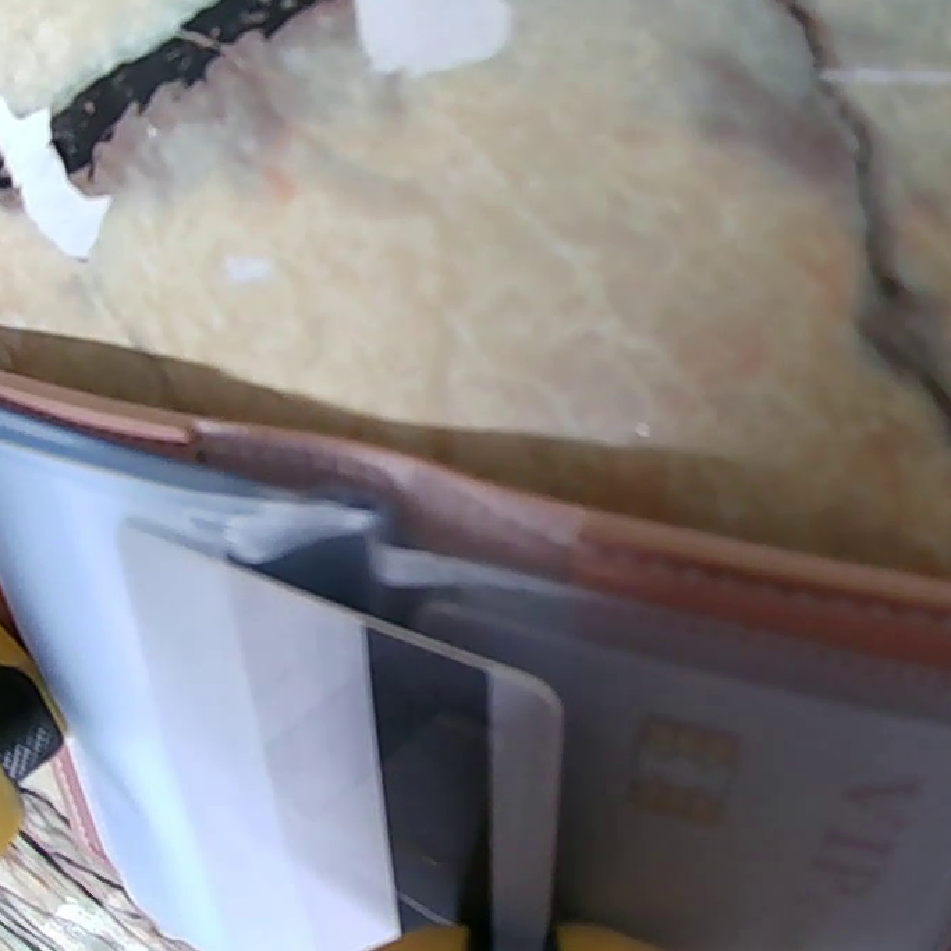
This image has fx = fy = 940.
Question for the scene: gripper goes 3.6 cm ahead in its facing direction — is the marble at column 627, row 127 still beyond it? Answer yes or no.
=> no
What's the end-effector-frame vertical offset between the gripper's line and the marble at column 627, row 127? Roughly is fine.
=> Shift 7 cm up to line up.
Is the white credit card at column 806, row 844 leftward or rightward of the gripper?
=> Right, that's it.
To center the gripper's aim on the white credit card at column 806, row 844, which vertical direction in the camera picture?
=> Nudge it up.
